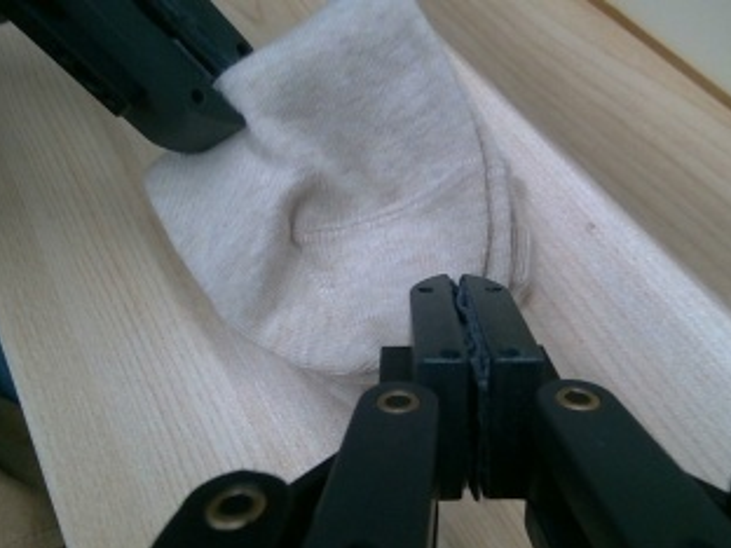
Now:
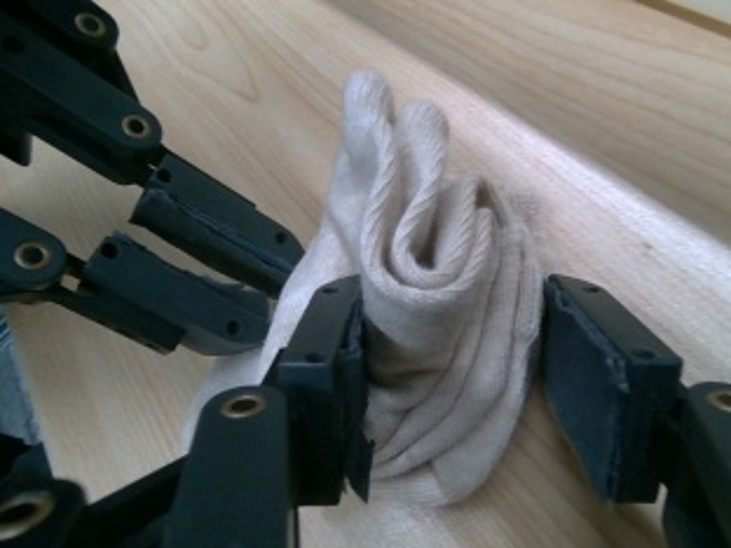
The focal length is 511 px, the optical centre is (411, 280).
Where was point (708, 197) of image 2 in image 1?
[644, 196]
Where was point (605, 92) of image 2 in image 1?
[581, 94]
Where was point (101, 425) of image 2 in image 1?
[60, 301]
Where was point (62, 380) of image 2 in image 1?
[16, 253]
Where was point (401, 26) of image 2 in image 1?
out of view
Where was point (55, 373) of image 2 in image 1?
[8, 245]
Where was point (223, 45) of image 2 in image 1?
out of view
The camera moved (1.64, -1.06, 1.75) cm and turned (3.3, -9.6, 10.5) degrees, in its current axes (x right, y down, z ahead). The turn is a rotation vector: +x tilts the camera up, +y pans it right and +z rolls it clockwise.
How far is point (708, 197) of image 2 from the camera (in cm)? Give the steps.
Same point in image 1: (644, 196)
Lens distortion: small
Corrected for the turn = (644, 196) rotated by (-3.3, 9.6, -10.5) degrees = (734, 167)
Shift in y = 167 - 197 = -30 px
Pixels from centre = 167 - 280 = -113 px
Depth = (focal length × move down - pixels from centre × move ahead) / shift = (511 × (-1.06) - (-113) × 1.75) / (-30) = (-541.66 - (-197.75)) / (-30) = -343.91 / (-30) = 11.5 cm
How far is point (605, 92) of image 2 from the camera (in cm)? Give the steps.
Same point in image 1: (581, 94)
Lens distortion: small
Corrected for the turn = (581, 94) rotated by (-3.3, 9.6, -10.5) degrees = (640, 78)
Shift in x = 640 - 605 = 35 px
Pixels from centre = 640 - 411 = 229 px
Depth = (focal length × move right - pixels from centre × move ahead) / shift = (511 × 1.64 - 229 × 1.75) / 35 = (838.04 - 400.75) / 35 = 437.29 / 35 = 12.5 cm
